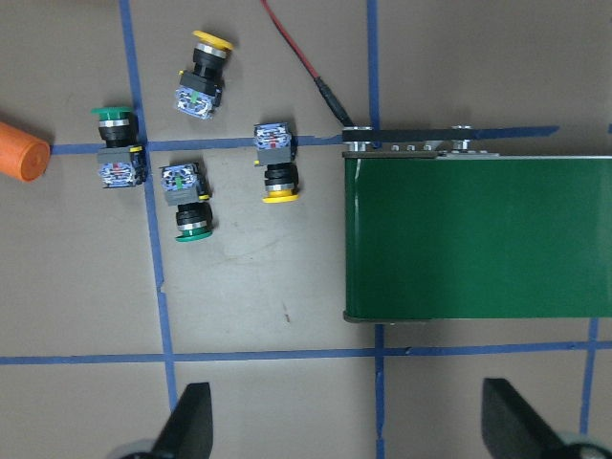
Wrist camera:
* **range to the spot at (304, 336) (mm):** 503
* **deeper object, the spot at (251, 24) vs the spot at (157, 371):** spot at (157, 371)
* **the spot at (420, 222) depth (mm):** 401
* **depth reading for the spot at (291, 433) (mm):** 529
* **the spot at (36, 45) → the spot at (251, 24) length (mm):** 216
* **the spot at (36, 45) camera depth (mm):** 439
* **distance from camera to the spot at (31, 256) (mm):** 485
